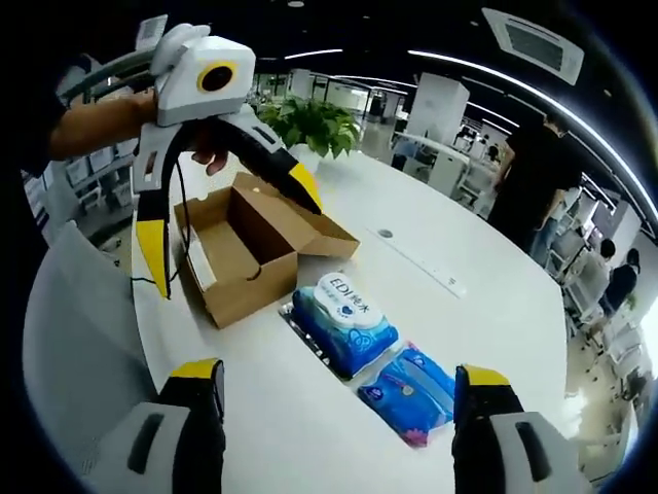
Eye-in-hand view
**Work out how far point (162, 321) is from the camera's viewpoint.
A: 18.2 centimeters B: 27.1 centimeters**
B

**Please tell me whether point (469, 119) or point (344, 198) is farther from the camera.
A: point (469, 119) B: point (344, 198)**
A

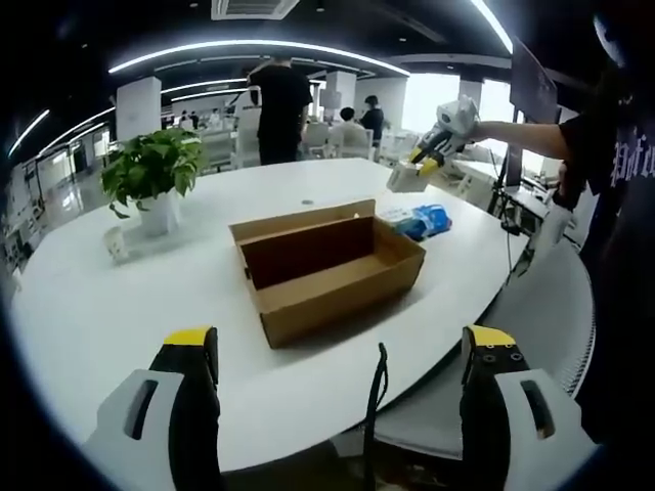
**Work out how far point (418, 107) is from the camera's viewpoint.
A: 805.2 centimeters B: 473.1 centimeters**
B

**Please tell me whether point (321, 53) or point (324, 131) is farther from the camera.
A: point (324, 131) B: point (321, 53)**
B

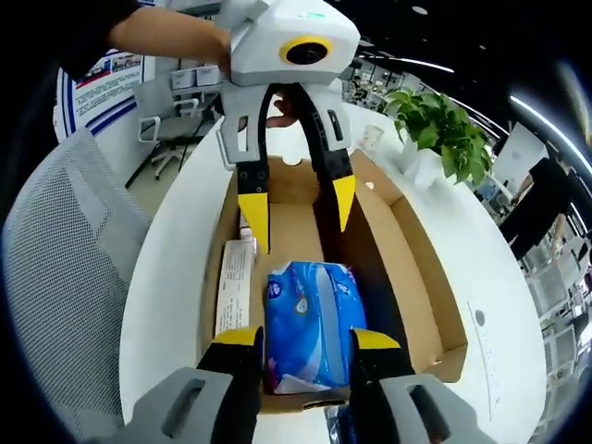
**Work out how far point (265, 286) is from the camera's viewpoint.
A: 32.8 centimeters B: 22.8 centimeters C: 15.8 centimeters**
B

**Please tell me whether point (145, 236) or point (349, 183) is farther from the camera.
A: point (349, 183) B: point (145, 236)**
B

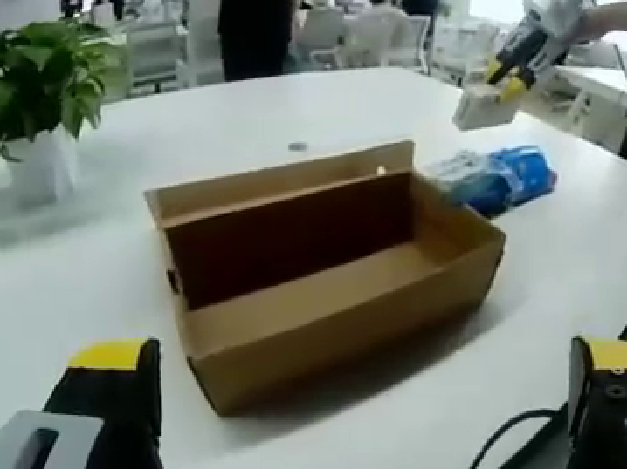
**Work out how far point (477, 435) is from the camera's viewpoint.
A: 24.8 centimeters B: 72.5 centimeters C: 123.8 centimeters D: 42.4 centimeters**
A

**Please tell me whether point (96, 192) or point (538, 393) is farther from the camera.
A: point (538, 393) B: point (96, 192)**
B

